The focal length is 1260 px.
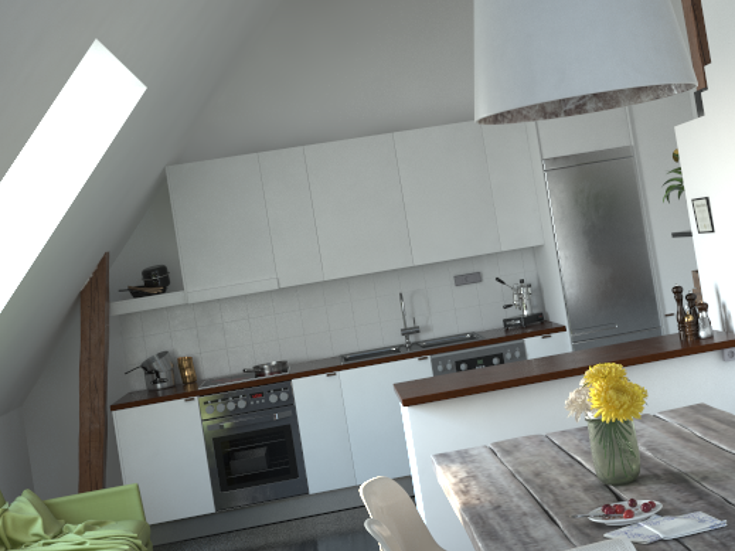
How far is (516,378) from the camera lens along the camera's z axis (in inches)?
229

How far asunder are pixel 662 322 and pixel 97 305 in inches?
143

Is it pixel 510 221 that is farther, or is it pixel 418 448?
pixel 510 221

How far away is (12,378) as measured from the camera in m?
7.79

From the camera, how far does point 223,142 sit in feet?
28.9

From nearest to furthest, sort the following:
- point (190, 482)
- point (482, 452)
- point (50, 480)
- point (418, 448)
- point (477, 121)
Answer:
1. point (477, 121)
2. point (482, 452)
3. point (418, 448)
4. point (190, 482)
5. point (50, 480)

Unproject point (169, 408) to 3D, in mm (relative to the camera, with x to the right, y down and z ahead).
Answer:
(-1225, 823, 8094)

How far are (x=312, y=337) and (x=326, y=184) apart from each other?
1.14m

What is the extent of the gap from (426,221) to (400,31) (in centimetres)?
145

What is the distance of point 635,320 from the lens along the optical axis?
8160 mm

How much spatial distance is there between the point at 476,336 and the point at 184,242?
203 centimetres

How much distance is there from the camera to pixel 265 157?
837 cm

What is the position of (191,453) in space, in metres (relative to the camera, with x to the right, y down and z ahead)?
(-1.08, 1.11, 8.10)

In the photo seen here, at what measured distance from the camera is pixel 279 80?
8.83m

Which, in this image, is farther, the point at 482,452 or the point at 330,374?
the point at 330,374

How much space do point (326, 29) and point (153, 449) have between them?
10.1 ft

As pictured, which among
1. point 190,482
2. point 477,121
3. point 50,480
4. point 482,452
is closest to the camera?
point 477,121

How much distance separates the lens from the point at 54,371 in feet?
28.9

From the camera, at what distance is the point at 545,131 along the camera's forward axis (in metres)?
8.14

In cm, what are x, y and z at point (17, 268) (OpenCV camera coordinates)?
(-169, -4, 633)

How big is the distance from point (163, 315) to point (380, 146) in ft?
6.22

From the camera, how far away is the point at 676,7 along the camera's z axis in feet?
26.7

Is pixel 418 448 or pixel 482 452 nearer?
pixel 482 452
